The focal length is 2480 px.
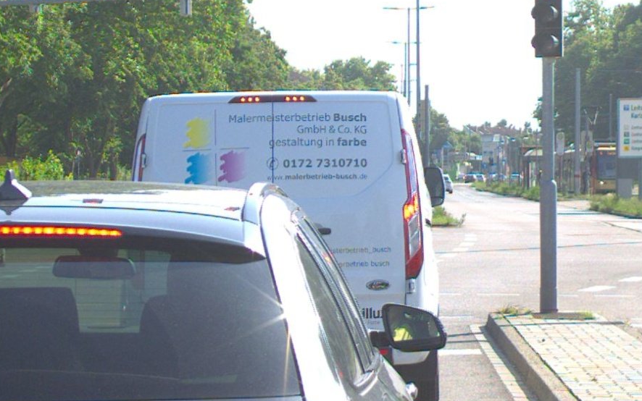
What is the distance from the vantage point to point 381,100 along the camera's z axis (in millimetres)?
14819

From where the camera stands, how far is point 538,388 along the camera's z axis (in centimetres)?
1695

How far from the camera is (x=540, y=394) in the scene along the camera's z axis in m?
16.3

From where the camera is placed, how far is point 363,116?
14.8 meters

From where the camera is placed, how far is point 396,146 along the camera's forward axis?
14762 millimetres

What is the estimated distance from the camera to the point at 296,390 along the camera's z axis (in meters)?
4.73

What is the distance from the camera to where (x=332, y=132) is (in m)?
14.8

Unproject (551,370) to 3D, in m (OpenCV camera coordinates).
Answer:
(1.58, 1.16, 17.04)

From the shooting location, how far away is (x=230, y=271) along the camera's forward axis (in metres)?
4.92

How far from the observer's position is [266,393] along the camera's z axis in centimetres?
458
